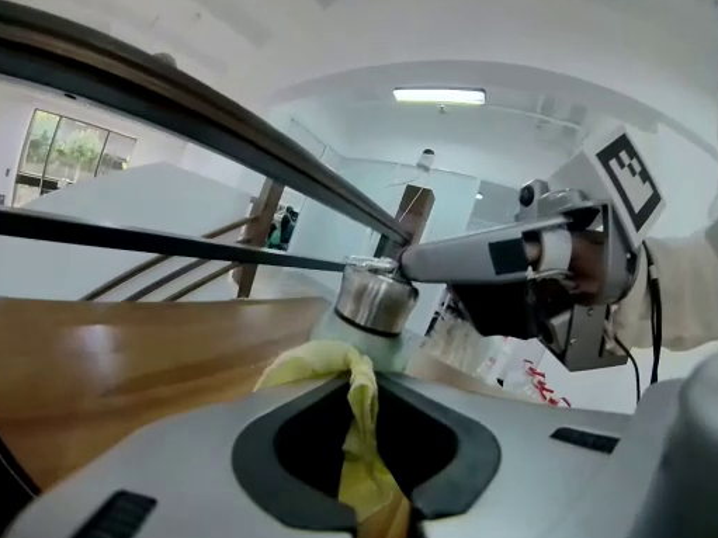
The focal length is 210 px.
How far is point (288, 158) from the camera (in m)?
0.36
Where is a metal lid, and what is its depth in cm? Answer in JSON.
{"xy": [377, 297], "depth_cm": 12.6}
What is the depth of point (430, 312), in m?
3.00
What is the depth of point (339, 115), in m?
3.33
